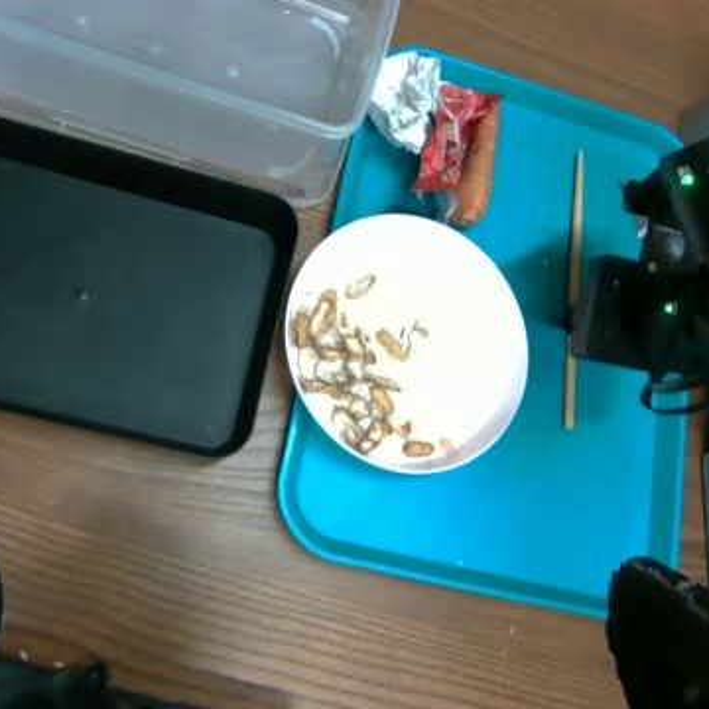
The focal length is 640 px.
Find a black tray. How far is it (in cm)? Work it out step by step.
Location: (58, 276)
Endpoints: (21, 410), (85, 144)
Span in the image = sqrt((85 - 21)^2 + (410 - 144)^2) = 274 px
Real span: about 18.9 cm
Distance from the camera = focal length * real span / span in the image = 640 * 18.9 / 274 = 44.1 cm
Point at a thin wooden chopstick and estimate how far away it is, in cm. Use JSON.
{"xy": [574, 249], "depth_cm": 52.3}
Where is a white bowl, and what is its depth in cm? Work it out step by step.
Location: (444, 288)
Endpoints: (314, 251), (499, 436)
Span in the image = sqrt((499 - 314)^2 + (436 - 251)^2) = 262 px
Real span: about 18.5 cm
Distance from the camera = focal length * real span / span in the image = 640 * 18.5 / 262 = 45.2 cm
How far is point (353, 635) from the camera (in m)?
0.427
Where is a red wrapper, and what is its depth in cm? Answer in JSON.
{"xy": [465, 105], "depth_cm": 50.2}
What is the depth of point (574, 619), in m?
0.458
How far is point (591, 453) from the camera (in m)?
0.488
